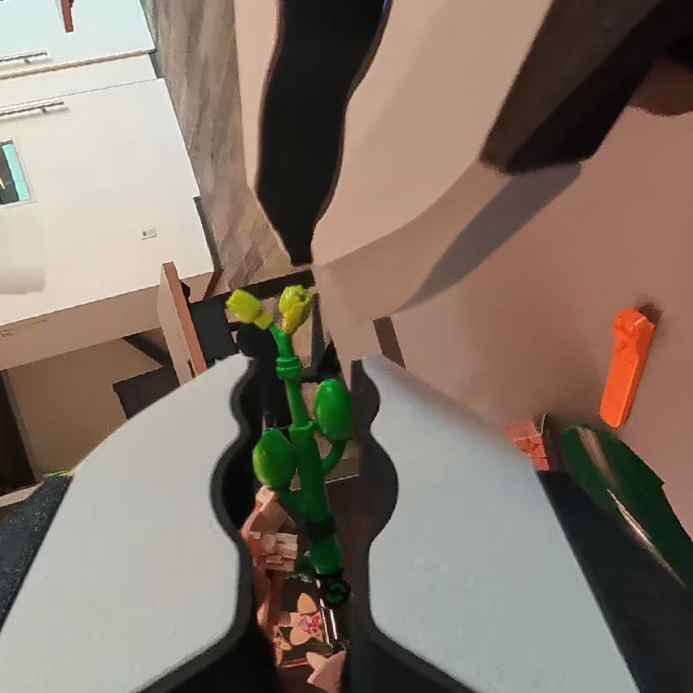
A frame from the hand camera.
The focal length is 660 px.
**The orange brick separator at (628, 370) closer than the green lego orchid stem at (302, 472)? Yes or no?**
no

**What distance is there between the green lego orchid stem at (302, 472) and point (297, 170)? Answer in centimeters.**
6.3 cm

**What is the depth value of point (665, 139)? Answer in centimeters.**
30.8 cm

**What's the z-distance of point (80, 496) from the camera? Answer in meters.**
0.087 m

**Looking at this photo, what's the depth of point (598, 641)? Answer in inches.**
2.7 in

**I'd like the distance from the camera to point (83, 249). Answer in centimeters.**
471.4 cm

